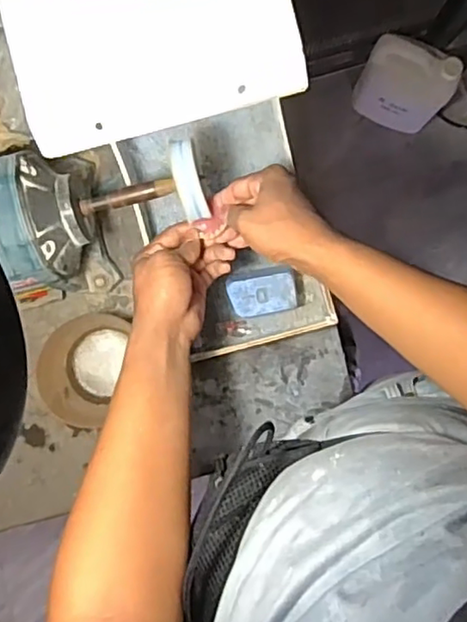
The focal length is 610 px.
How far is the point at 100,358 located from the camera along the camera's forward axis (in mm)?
720

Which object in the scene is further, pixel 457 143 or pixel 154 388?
pixel 457 143

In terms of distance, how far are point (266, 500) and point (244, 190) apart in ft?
0.927

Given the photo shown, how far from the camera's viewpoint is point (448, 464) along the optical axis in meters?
0.405

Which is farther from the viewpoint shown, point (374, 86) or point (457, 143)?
point (457, 143)

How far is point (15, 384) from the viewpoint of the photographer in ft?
0.610

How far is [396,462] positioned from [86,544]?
226mm

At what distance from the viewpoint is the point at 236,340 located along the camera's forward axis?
0.720 metres

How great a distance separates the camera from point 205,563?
0.483m

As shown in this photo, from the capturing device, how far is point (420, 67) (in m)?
1.132

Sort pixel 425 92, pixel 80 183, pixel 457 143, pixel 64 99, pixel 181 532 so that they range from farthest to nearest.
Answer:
pixel 457 143
pixel 425 92
pixel 80 183
pixel 181 532
pixel 64 99

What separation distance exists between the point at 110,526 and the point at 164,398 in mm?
114

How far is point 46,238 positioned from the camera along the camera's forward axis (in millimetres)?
575

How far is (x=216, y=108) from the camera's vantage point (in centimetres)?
41.5

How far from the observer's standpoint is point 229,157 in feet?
2.333

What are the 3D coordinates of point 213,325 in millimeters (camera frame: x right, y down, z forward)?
(-23, 17, 725)

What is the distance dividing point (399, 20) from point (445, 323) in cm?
98.8

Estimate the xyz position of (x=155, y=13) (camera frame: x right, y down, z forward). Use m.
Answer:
(-0.053, -0.202, 0.407)

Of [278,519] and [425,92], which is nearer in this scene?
[278,519]

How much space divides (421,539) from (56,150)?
34.2 cm

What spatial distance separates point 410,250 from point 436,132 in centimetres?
28.3

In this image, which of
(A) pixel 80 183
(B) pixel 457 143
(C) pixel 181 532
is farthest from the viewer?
(B) pixel 457 143

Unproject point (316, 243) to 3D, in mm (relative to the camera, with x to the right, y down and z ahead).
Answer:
(71, -58, 512)
